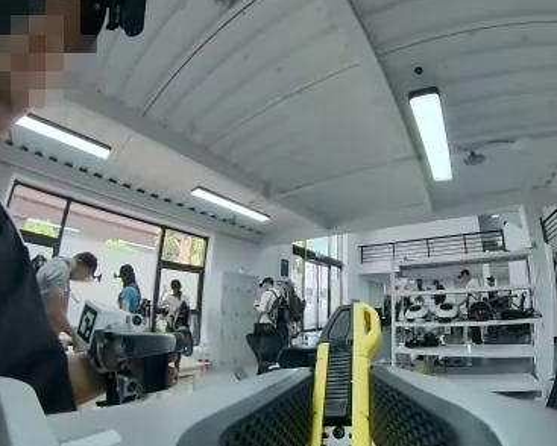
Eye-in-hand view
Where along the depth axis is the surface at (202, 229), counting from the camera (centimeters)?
That's 465.6 centimeters.
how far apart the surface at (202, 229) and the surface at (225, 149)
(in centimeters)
It's about 247.1 centimeters.
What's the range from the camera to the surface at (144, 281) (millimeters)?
That's 3873 millimeters.
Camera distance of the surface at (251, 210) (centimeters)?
321.0 centimeters, roughly.
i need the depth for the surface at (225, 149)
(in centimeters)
Roughly 255.5 centimeters from the viewpoint.
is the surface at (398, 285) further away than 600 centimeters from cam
no
